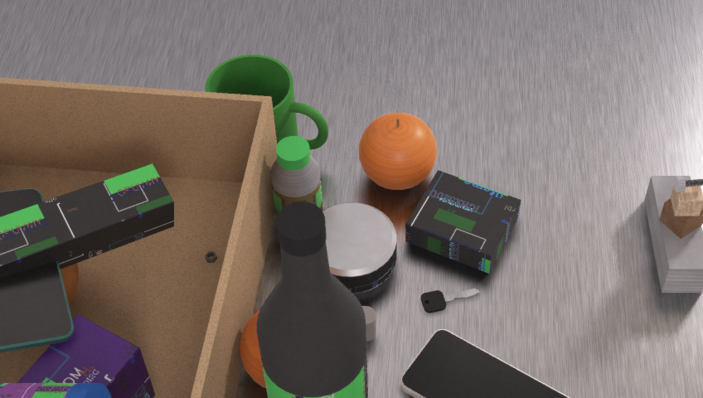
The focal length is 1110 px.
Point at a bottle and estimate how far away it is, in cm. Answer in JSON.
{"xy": [311, 317], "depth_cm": 72.6}
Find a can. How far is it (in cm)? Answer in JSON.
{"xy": [360, 245], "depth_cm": 99.9}
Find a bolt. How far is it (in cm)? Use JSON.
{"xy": [683, 184], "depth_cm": 95.4}
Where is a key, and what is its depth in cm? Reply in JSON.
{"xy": [441, 299], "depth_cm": 99.8}
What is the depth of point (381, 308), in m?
0.998
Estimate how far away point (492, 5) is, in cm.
125.3
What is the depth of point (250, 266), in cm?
96.6
